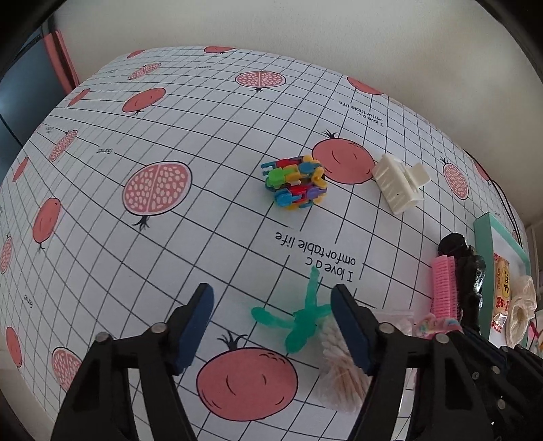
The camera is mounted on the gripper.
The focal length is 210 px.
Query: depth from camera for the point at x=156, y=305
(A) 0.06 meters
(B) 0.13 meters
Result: B
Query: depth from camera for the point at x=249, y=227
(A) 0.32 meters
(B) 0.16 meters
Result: B
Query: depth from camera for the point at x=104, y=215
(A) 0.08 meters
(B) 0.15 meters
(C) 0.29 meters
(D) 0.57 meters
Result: B
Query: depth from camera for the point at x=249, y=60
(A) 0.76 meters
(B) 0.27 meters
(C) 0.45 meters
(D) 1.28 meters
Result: B
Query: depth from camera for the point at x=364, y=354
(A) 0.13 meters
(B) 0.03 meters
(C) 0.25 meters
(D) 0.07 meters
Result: D
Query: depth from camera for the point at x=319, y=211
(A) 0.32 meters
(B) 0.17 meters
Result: B
